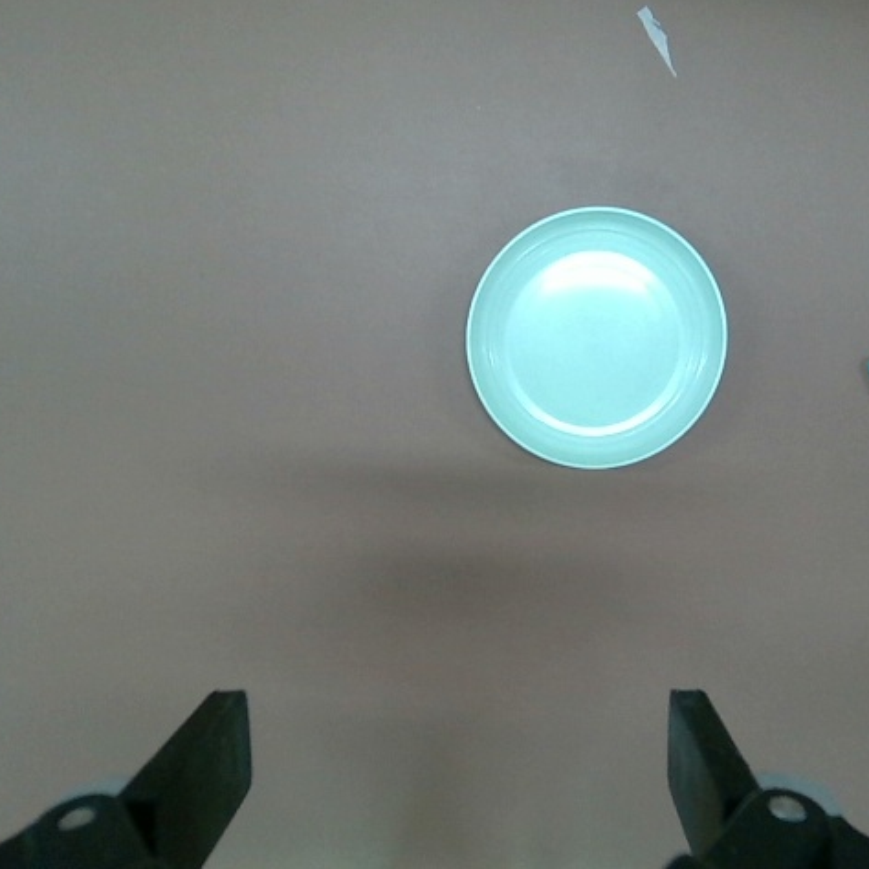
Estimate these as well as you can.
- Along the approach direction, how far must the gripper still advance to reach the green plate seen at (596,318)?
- 40.4 cm
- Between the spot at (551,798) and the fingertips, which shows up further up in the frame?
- the fingertips
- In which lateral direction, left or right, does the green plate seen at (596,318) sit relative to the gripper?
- right
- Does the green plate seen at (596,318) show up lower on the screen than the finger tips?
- no
